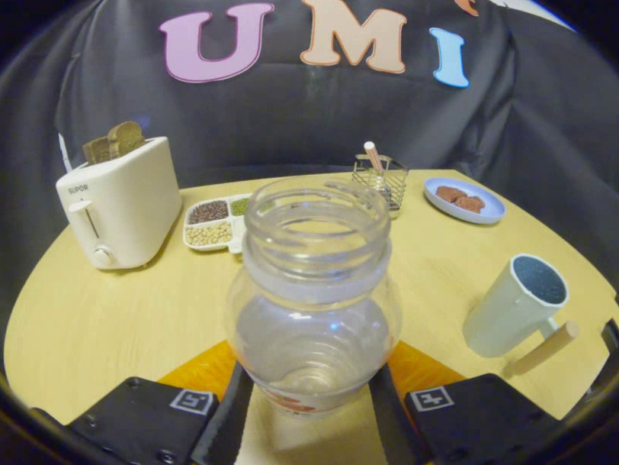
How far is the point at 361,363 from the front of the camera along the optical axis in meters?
0.079

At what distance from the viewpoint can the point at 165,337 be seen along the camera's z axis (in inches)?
7.86

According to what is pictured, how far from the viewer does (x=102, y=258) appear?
238 mm

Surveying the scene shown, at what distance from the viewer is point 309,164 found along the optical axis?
0.697 meters

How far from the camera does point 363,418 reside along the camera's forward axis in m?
0.143

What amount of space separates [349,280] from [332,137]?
0.681 meters

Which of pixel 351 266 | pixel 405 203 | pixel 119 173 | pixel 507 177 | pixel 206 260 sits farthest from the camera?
pixel 507 177

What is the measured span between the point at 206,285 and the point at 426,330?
0.820 ft

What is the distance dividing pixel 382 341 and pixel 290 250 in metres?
0.055

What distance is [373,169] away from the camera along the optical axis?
35.8 centimetres

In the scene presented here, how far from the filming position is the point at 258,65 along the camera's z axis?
492mm

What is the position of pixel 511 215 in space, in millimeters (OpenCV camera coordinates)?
(490, -50, 458)

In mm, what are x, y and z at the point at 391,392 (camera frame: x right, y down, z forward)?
(32, 73, 75)

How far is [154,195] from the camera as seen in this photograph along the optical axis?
0.966 ft

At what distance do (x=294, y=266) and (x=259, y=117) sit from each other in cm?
64.4

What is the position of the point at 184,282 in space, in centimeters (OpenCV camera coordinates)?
(-14.9, 6.8, 26.6)

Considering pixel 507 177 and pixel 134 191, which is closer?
pixel 134 191

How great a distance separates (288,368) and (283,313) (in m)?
0.026

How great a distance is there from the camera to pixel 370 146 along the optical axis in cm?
30.7

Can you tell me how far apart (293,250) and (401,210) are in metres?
0.423

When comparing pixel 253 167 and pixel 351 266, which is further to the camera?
pixel 253 167

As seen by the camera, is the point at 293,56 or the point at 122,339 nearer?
the point at 122,339

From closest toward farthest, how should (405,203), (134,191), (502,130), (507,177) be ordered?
(134,191) → (405,203) → (502,130) → (507,177)
